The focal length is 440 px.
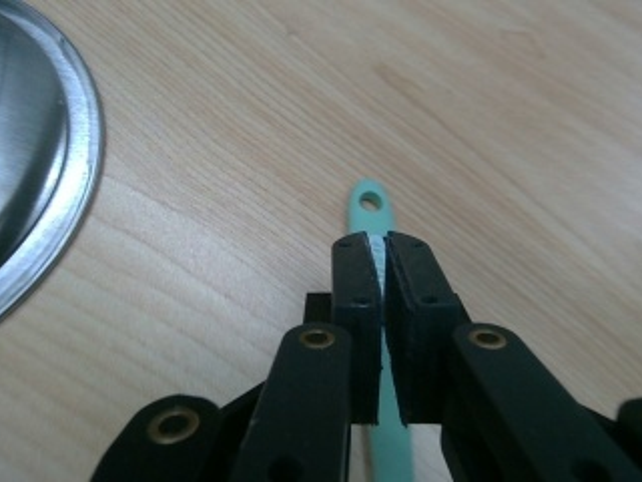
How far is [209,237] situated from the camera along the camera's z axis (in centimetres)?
13.5

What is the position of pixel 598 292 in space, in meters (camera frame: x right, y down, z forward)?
(0.094, 0.017, 0.143)

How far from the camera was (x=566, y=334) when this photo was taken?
136 mm

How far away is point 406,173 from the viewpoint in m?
0.151

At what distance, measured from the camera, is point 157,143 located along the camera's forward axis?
14.5cm

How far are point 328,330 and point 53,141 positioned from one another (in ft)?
0.381

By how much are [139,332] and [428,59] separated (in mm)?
143

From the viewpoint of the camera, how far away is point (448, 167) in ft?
0.504

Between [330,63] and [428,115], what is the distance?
42mm

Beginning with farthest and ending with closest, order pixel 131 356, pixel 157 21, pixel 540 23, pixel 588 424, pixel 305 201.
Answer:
pixel 540 23 → pixel 157 21 → pixel 305 201 → pixel 131 356 → pixel 588 424

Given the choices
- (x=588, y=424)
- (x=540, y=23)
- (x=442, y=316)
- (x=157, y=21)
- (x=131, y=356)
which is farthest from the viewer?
(x=540, y=23)

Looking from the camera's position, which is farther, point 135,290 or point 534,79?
point 534,79

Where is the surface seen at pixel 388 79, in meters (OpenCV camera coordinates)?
(0.026, -0.062, 0.165)

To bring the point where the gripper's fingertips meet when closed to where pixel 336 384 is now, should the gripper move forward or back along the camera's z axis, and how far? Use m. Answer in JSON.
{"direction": "back", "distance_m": 0.052}

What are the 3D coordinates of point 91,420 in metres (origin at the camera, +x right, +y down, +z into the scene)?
(-0.059, 0.046, 0.113)

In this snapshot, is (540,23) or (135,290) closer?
(135,290)

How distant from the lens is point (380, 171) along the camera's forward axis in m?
0.150

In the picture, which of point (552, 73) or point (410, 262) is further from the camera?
point (552, 73)

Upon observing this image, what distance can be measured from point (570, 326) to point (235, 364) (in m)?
0.106

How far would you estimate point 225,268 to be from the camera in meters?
0.132

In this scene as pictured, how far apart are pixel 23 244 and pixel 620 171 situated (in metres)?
0.205

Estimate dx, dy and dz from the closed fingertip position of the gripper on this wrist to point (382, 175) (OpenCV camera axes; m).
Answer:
(0.007, -0.029, 0.038)

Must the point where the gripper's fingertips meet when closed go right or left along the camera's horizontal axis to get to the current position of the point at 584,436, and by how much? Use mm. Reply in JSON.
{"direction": "right", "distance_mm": 17}

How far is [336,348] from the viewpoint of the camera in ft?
0.222

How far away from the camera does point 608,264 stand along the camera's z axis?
147 millimetres

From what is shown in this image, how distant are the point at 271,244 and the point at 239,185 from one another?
2.3cm

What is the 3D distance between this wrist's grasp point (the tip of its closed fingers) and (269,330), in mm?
37
